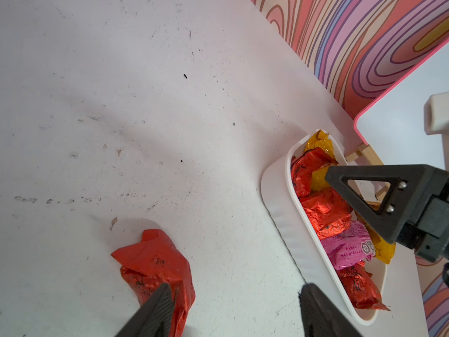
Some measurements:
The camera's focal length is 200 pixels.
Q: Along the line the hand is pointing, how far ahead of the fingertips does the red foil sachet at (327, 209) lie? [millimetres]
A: Something like 165 millimetres.
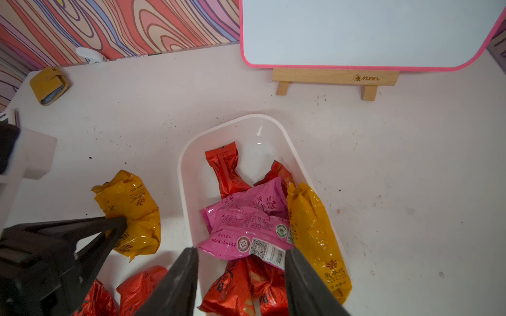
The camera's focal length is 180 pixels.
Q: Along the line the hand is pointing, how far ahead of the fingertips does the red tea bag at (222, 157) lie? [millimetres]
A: Something like 193 millimetres.
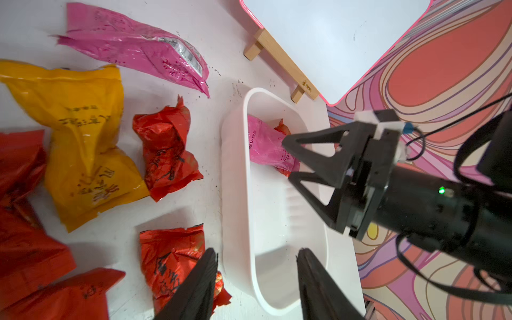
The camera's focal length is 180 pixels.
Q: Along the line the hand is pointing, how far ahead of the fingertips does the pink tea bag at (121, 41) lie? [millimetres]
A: Something like 119 millimetres.
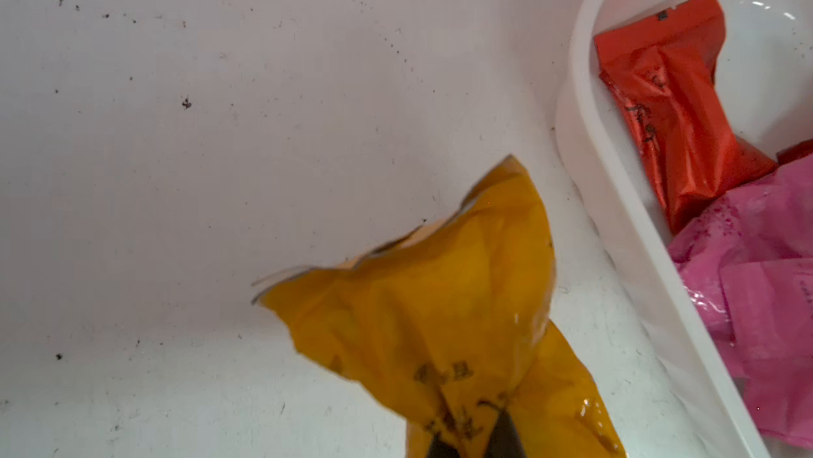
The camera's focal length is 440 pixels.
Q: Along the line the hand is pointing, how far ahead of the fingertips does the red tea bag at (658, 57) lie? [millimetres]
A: Something like 117 millimetres.
